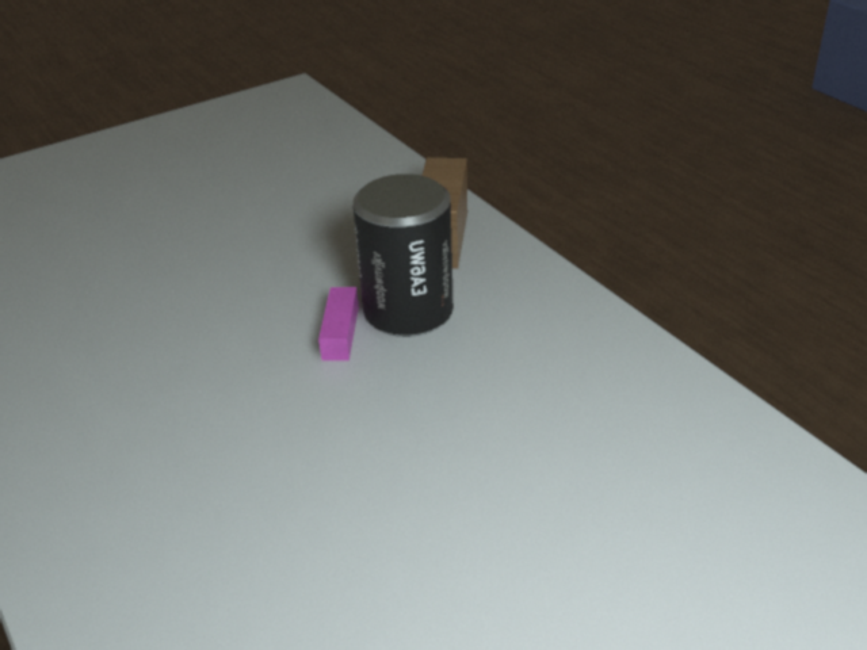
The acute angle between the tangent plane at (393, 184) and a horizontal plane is 0°.
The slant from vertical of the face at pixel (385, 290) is 0°.
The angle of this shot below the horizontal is 37°.
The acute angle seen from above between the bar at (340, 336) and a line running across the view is 87°.
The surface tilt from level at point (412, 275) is 90°.
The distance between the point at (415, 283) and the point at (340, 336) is 2.7 in.
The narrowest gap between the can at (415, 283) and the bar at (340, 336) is 0.2 in.
